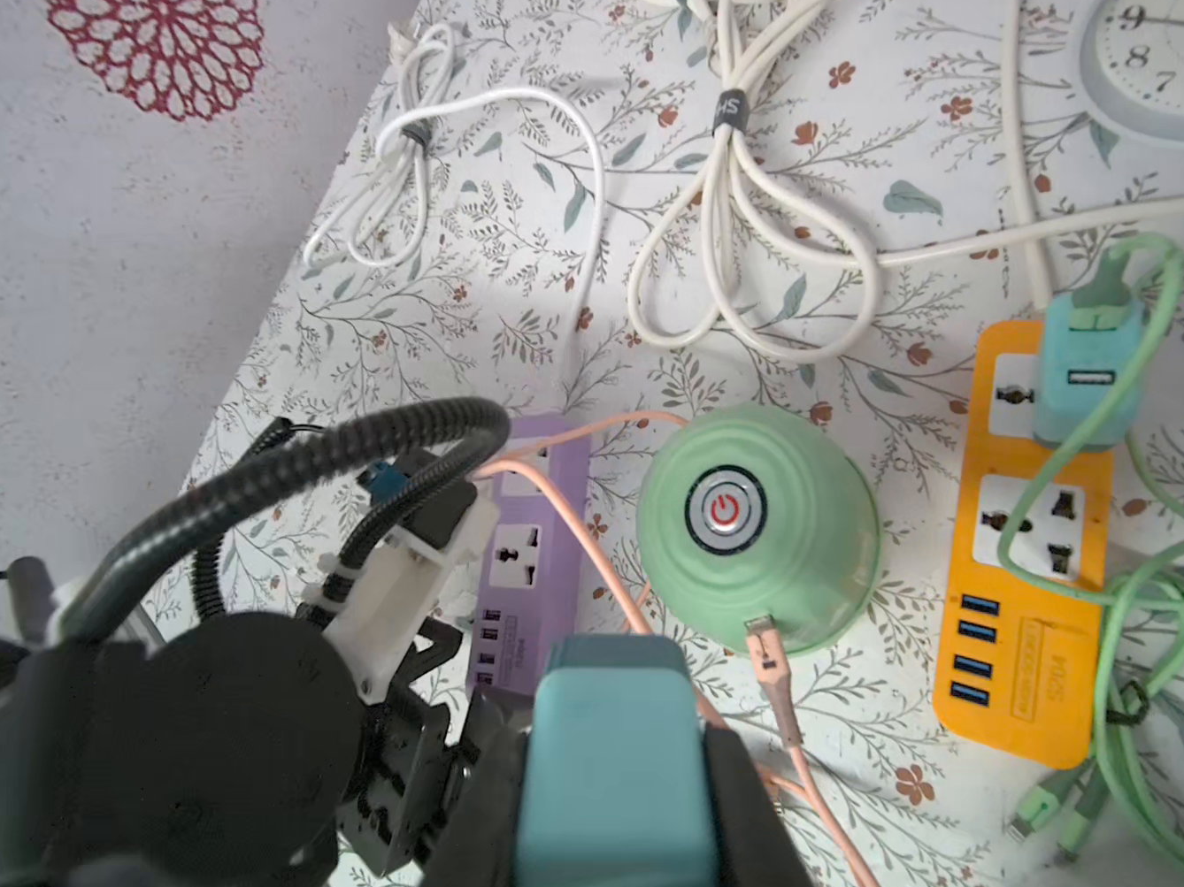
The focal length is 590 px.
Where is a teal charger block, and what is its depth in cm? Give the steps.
Pixel: (618, 825)
Edge pixels: (521, 802), (711, 802)
Size in pixels = 711 - 521 = 190 px
True size: about 2.4 cm
Distance from the camera = focal length * true size / size in pixels = 590 * 2.4 / 190 = 7.5 cm
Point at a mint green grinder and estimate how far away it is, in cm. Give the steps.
Pixel: (759, 523)
Edge pixels: (637, 529), (879, 529)
Size in pixels = 879 - 637 = 242 px
True size: about 8.5 cm
Distance from the camera = focal length * true size / size in pixels = 590 * 8.5 / 242 = 20.7 cm
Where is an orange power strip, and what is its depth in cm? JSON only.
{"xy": [1019, 637], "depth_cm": 22.3}
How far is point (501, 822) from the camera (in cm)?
7.5
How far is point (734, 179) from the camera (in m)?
0.35
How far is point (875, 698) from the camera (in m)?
0.27
